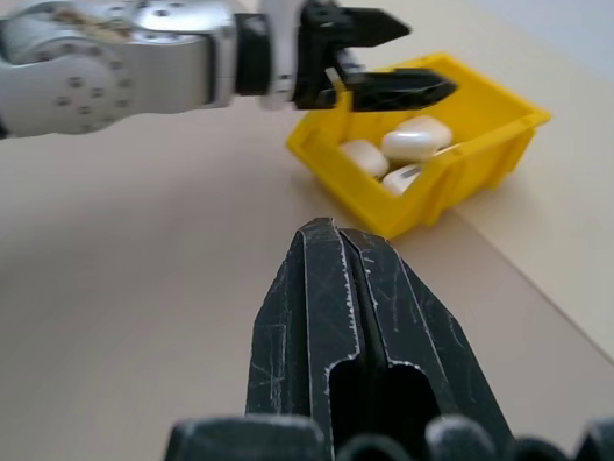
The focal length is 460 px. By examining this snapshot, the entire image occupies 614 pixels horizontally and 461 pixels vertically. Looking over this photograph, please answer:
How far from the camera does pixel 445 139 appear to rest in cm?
39.3

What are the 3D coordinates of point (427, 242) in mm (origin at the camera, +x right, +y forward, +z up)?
(96, 367, -10)

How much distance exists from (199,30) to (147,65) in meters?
0.034

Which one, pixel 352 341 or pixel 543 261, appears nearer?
pixel 352 341

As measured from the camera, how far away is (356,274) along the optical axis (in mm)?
74

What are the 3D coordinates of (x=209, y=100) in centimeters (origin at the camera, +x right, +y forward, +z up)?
(-6.0, 27.8, 8.0)

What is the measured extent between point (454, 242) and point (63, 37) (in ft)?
0.996

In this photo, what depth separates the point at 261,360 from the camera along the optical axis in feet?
0.206

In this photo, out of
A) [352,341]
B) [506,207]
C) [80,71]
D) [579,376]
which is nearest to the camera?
[352,341]

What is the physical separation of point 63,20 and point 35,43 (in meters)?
0.020

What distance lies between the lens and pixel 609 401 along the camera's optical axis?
30.0cm

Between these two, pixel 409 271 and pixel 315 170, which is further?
pixel 315 170

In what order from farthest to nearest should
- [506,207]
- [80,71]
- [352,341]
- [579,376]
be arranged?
[506,207] > [579,376] > [80,71] > [352,341]

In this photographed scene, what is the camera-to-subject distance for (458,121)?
0.417 meters

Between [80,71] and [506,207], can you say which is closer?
[80,71]

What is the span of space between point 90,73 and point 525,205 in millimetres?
372

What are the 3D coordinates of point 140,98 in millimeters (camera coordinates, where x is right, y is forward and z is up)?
(-95, 255, 75)

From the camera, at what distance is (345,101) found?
35.5 cm

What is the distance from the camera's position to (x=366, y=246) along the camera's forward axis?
81mm

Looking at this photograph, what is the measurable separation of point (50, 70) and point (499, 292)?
1.068 feet

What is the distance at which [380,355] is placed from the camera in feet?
0.202

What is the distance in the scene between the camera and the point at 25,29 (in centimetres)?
22.0

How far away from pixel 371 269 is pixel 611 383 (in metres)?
0.318
